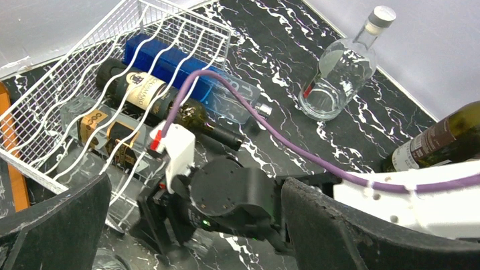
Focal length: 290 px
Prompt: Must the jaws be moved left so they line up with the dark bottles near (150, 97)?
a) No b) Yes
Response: b)

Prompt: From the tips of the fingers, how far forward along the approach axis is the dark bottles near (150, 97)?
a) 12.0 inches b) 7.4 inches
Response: a)

